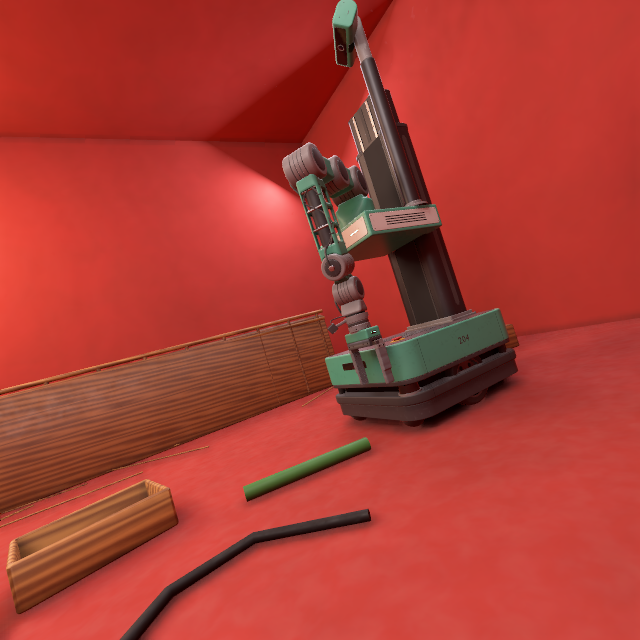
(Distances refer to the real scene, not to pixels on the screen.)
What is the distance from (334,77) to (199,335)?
2.378 meters

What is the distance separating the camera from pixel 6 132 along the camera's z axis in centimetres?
244.4

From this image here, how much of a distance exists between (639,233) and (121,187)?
10.790ft

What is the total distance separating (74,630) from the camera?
54.5cm

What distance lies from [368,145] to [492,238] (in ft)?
3.771

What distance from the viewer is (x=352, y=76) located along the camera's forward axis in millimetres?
2800

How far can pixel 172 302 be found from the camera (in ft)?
9.093

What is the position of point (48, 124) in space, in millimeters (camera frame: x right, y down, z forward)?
(-1931, -1391, 2482)

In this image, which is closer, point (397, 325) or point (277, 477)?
point (277, 477)

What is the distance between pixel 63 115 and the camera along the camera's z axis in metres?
2.445

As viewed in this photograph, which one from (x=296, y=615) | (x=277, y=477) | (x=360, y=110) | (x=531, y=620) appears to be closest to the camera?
(x=531, y=620)

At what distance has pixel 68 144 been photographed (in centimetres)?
264.9

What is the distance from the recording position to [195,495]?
3.291 feet

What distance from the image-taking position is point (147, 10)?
1.936 metres

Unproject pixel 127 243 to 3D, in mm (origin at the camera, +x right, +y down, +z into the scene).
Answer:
(-1492, -593, 2704)

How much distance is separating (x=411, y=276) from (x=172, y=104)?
8.022ft

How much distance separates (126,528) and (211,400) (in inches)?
49.33

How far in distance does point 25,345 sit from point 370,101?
2.556 metres

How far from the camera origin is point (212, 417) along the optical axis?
78.25 inches

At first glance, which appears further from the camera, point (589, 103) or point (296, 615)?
point (589, 103)

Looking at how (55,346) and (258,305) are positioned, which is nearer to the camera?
(55,346)

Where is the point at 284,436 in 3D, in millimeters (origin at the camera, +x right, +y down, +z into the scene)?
(-141, 462, 1383)

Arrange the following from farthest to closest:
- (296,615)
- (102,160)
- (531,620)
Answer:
1. (102,160)
2. (296,615)
3. (531,620)
